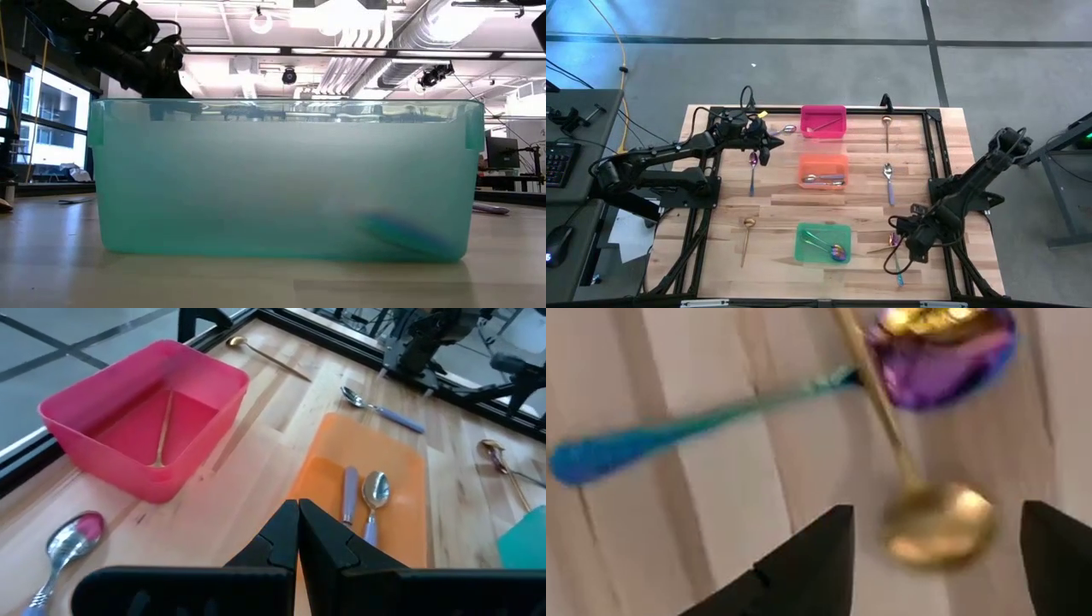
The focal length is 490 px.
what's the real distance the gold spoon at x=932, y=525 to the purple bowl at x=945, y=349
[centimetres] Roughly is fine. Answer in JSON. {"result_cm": 6}
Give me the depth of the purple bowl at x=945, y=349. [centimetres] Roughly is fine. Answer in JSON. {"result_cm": 15}
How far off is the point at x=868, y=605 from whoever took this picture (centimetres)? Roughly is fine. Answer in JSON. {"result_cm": 19}
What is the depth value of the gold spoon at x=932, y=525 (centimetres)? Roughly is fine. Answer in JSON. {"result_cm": 17}
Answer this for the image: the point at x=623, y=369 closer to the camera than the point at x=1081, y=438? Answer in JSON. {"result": false}
